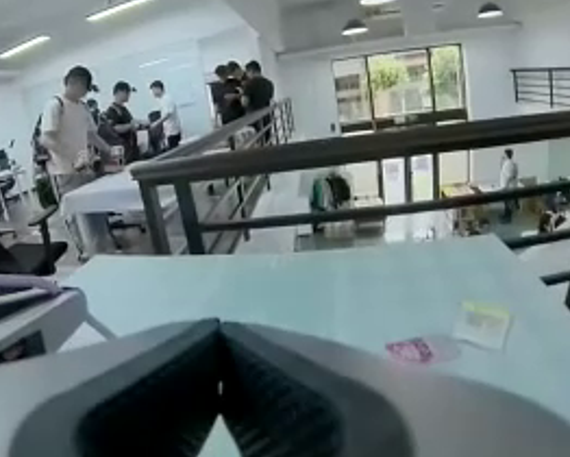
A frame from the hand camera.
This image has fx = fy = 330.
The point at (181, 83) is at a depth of 15.2 feet.
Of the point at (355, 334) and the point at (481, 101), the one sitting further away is the point at (481, 101).
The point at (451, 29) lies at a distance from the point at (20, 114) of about 27.0 feet.
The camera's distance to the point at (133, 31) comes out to 14.1 feet.
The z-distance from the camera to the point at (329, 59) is 18.6 feet.
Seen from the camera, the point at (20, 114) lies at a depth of 14.9 feet.
